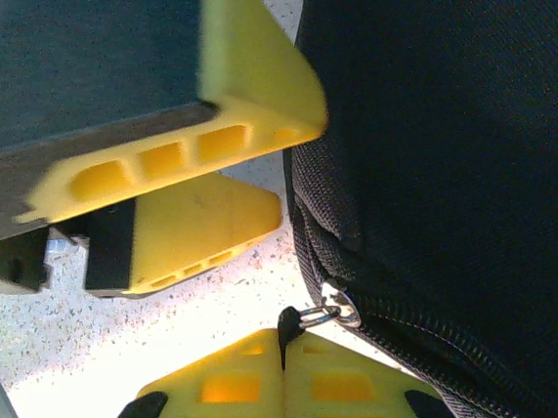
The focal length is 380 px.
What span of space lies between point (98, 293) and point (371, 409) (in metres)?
0.114

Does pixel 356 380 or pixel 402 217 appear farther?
pixel 402 217

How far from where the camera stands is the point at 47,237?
0.116 metres

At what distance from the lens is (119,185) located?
0.231 feet

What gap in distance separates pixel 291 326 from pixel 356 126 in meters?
0.117

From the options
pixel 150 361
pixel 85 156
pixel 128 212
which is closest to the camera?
pixel 85 156

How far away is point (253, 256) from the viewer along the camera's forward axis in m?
0.212

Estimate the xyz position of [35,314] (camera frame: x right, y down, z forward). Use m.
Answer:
(-0.179, 0.078, 0.279)

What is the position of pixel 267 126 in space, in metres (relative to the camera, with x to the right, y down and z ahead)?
(-0.002, -0.016, 0.073)

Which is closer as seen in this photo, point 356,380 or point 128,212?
point 356,380

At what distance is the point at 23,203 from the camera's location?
0.060 m

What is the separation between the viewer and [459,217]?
0.524ft

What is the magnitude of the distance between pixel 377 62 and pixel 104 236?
14.4 cm

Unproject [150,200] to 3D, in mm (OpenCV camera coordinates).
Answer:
(-51, -3, 150)

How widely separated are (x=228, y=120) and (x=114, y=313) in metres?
0.224

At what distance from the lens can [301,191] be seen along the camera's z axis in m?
0.172

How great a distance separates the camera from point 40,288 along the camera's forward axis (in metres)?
0.111

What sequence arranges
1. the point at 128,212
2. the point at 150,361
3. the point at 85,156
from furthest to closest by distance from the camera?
the point at 150,361 > the point at 128,212 > the point at 85,156

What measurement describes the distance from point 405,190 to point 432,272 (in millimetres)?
37

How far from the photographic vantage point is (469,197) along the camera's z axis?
0.159 meters

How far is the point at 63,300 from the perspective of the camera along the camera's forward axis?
270mm

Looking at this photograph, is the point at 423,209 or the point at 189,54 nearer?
the point at 189,54

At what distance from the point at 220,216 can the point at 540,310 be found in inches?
5.08
